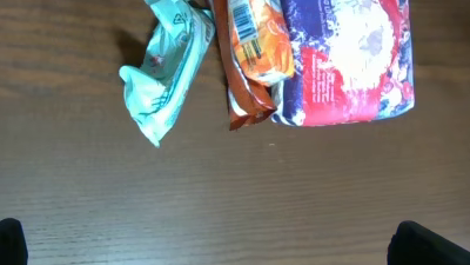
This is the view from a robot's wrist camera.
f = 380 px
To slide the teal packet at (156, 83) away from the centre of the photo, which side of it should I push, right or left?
right
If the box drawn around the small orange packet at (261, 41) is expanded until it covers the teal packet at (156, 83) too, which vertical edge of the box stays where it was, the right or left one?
right
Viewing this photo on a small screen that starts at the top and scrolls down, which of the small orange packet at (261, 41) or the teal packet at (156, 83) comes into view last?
the teal packet
